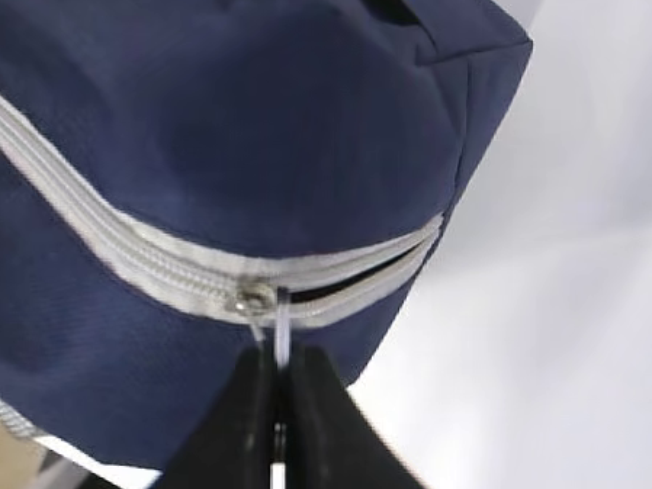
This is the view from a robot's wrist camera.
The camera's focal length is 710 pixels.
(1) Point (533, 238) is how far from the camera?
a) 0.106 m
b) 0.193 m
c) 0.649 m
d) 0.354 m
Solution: d)
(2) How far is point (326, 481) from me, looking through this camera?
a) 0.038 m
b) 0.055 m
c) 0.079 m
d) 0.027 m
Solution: c)
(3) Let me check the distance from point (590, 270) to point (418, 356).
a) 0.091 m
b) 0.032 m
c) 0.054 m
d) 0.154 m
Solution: a)
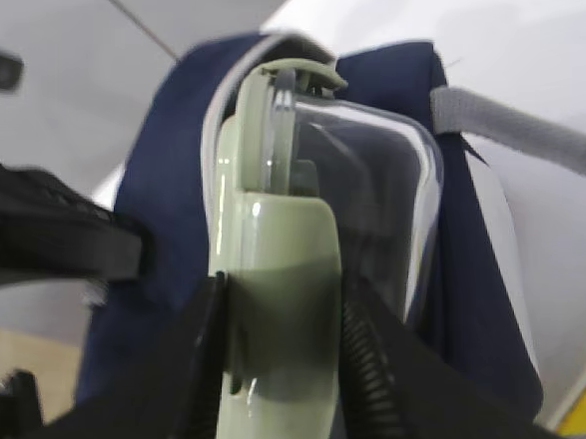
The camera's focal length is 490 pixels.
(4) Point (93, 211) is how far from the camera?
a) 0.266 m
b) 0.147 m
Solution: a)
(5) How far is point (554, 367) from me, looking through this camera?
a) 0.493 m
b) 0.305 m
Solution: b)
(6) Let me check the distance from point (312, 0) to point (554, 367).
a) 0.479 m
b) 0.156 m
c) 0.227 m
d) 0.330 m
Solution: a)
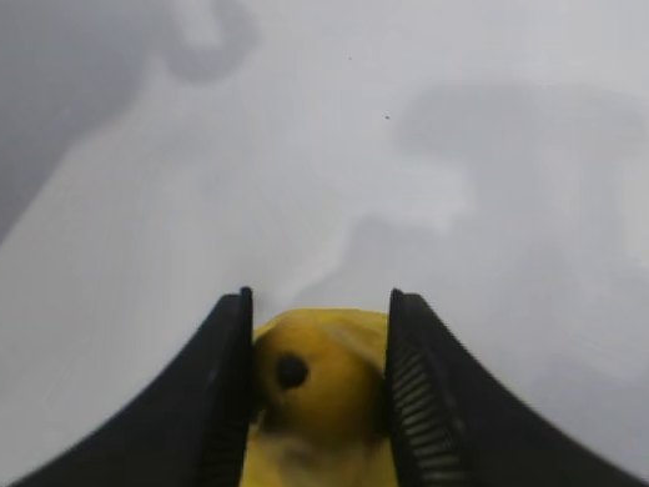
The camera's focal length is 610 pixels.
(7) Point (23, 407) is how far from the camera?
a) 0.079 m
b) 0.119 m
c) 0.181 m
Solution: c)
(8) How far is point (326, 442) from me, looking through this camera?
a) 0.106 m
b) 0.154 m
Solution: a)
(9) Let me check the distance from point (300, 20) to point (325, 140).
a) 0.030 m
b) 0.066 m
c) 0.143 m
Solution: b)
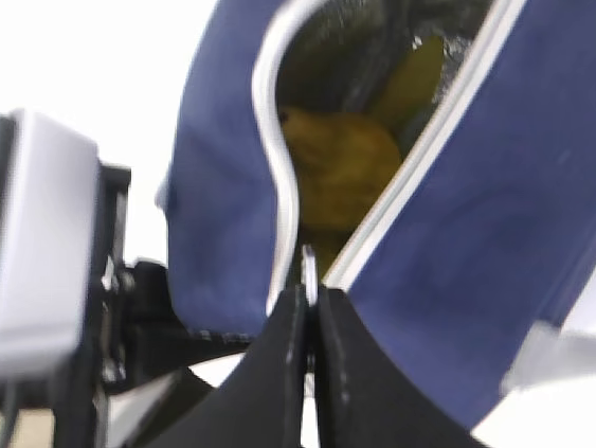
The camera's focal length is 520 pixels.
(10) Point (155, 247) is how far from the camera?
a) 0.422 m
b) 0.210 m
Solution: a)
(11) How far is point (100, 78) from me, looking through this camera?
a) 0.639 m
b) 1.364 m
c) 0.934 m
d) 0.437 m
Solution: d)
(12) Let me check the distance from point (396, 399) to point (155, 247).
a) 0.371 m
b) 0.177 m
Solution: a)
